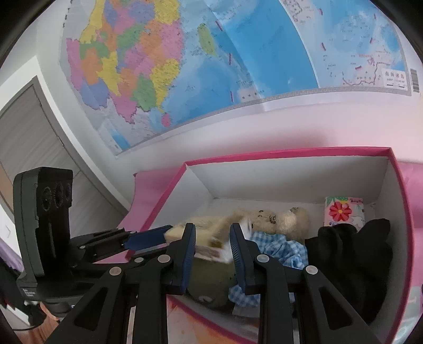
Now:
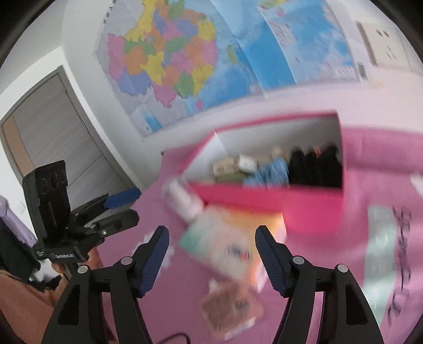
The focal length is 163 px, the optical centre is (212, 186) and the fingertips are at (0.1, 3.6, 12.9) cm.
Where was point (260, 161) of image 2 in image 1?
[256, 225]
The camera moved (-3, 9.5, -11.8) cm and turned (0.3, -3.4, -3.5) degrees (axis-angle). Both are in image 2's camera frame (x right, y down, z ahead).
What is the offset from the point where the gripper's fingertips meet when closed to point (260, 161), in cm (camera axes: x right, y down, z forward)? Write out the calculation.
Match in image 1: (256, 225)
Lens distortion: small
With the camera's turn undone = (256, 225) rotated by (-0.3, 3.4, 3.5) degrees = (264, 230)
Disparity in y = 230 − 161 = 69 px
Pixels from centre = 230 − 186 = 44 px
Depth = (focal length × move down − pixels from centre × move ahead) ÷ disparity = (163 × 9.5 − 44 × (-11.8)) ÷ 69 = (1548.5 − (-519.2)) ÷ 69 = 2067.7 ÷ 69 = 30.0 cm
Right of the camera ≈ 9.2 cm
Down from the camera ≈ -4.7 cm
From the fingertips = (right, down, depth) − fingertips = (9.2, -4.7, 30.0) − (0.1, 3.6, 12.9) = (9.1, -8.3, 17.1) cm
Is that point where the fingertips would close? no
